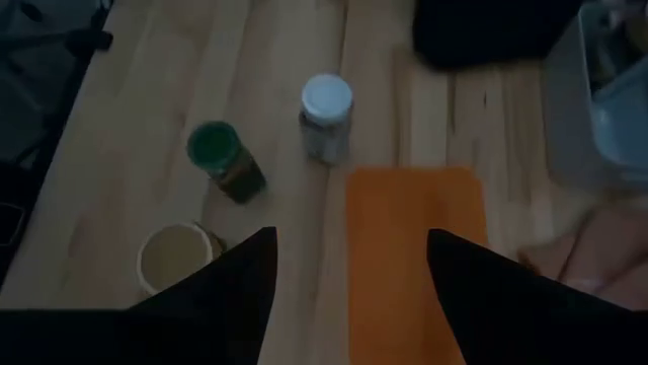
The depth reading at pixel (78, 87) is 426 millimeters.
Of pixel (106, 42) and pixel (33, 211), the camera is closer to pixel (33, 211).
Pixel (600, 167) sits 320 millimeters from the camera.
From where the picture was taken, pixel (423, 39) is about 421 millimeters away.
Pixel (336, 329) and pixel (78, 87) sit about 441 millimeters from each other.
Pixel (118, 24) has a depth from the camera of 456 millimeters.
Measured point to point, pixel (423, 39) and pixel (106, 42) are 422 millimeters apart.
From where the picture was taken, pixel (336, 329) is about 332 millimeters away.
